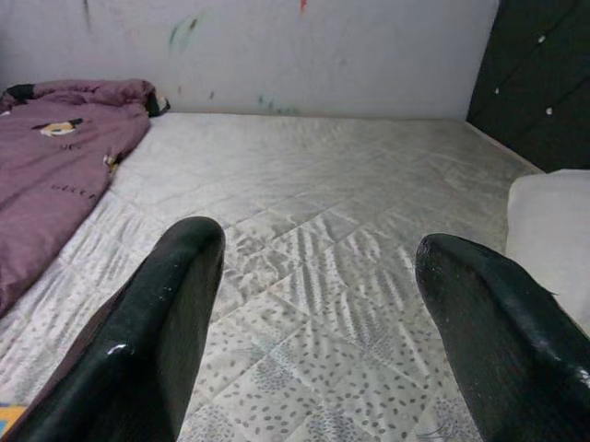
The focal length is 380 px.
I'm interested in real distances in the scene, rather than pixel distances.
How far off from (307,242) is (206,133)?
67.1cm

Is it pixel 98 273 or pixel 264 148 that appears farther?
pixel 264 148

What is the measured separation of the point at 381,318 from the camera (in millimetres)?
585

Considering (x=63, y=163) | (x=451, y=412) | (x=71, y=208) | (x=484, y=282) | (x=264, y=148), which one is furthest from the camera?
(x=264, y=148)

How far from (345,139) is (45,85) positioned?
1036mm

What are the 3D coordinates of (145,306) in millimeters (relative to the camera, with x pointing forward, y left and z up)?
(62, 25, -14)

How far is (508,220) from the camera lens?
807 mm

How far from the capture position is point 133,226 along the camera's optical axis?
76.2 cm

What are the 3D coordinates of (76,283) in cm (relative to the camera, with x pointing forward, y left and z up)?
(61.6, 36.3, -10.5)

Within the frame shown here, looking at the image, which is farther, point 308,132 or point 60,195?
point 308,132

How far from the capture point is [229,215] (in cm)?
81.8

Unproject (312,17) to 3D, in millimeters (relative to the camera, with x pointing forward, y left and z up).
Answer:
(1305, -55, 704)

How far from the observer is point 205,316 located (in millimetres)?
91

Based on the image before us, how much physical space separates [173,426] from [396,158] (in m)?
1.150

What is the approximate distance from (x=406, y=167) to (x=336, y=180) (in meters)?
0.243

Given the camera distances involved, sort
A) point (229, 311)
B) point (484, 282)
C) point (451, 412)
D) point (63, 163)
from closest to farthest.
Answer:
point (484, 282), point (451, 412), point (229, 311), point (63, 163)

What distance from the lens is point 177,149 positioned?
111.0 cm

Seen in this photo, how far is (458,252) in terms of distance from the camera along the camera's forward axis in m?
0.085

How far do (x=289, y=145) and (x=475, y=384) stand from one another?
3.778 feet

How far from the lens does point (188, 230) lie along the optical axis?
0.296 feet

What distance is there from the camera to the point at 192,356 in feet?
0.262

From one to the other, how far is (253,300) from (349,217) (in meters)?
0.326

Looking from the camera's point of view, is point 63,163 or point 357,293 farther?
point 63,163
